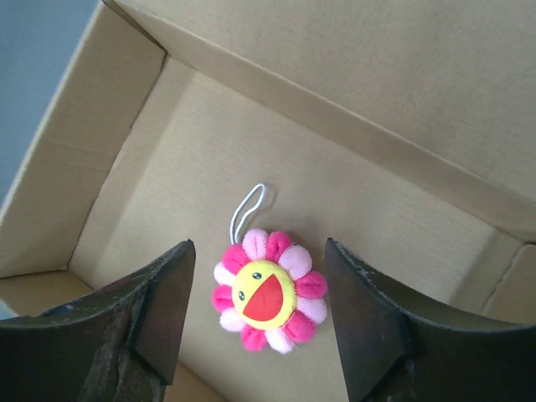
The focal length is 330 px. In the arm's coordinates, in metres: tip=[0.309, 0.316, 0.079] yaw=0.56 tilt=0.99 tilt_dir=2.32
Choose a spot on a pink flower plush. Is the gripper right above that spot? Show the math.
Pink flower plush: pixel (269, 295)
Going straight down, the gripper lands at: (281, 245)
Offset right in the picture ≈ -0.006 m
Offset up in the picture ≈ -0.029 m
Picture right, in the arm's axes = (cos(yaw), sin(yaw)) = (cos(0.56), sin(0.56)) = (0.847, 0.531)
Picture up, in the arm's axes = (-sin(yaw), cos(yaw)) = (-0.531, 0.847)
Move = offset right × picture right + offset up × picture up = -0.006 × (0.847, 0.531) + (-0.029) × (-0.531, 0.847) = (0.010, -0.028) m
Goal = tip + move = (0.309, 0.316) + (0.010, -0.028) = (0.319, 0.288) m
Distance to move = √(0.010² + (-0.028)²) = 0.030 m
Lined up (within 0.02 m)? 0.030 ≥ 0.02, so no
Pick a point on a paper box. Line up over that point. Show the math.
Paper box: pixel (382, 116)
Going straight down, the gripper lands at: (281, 245)
Offset right in the picture ≈ 0.053 m
Offset up in the picture ≈ 0.053 m
Picture right, in the arm's axes = (cos(yaw), sin(yaw)) = (cos(0.56), sin(0.56)) = (0.847, 0.531)
Picture up, in the arm's axes = (-sin(yaw), cos(yaw)) = (-0.531, 0.847)
Move = offset right × picture right + offset up × picture up = 0.053 × (0.847, 0.531) + 0.053 × (-0.531, 0.847) = (0.017, 0.073) m
Goal = tip + move = (0.309, 0.316) + (0.017, 0.073) = (0.326, 0.389) m
Distance to move = √(0.017² + 0.073²) = 0.075 m
Lined up already (within 0.02 m)? 0.075 ≥ 0.02, so no
